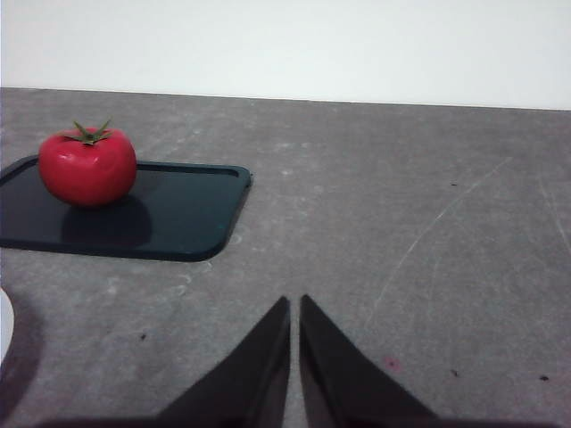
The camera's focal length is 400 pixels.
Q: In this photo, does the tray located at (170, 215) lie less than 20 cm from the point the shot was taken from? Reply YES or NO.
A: NO
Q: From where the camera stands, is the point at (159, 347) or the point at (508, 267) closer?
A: Should be the point at (159, 347).
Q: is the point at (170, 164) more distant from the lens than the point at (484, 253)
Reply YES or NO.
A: YES
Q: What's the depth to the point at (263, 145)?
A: That's 52.9 cm.
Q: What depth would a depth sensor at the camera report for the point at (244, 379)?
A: Looks like 7.8 cm.
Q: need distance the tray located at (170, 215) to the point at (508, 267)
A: It comes to 29.7 cm.
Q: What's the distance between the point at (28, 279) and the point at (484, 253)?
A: Looks like 36.6 cm.
